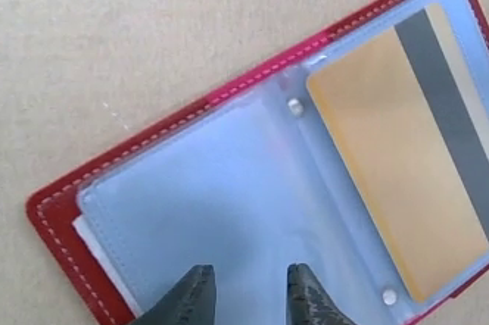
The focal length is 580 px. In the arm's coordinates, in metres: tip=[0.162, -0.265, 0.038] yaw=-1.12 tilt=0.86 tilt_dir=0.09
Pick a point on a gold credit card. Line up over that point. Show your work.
Gold credit card: at (399, 103)
Where the gripper would land: (223, 262)
Offset right in the picture ≈ 0.055 m
Offset up in the picture ≈ 0.048 m
Picture right, in the arm's axes = (cos(yaw), sin(yaw)) = (cos(-1.12), sin(-1.12)) = (0.436, -0.900)
Picture up, in the arm's axes = (-sin(yaw), cos(yaw)) = (0.900, 0.436)
Move = offset right × picture right + offset up × picture up = 0.055 × (0.436, -0.900) + 0.048 × (0.900, 0.436) = (0.067, -0.029) m
Target = tip + move = (0.162, -0.265) + (0.067, -0.029) = (0.229, -0.294) m
Distance to move = √(0.067² + (-0.029)²) = 0.073 m
Lined up before the move (within 0.02 m)? 0.073 ≥ 0.02, so no
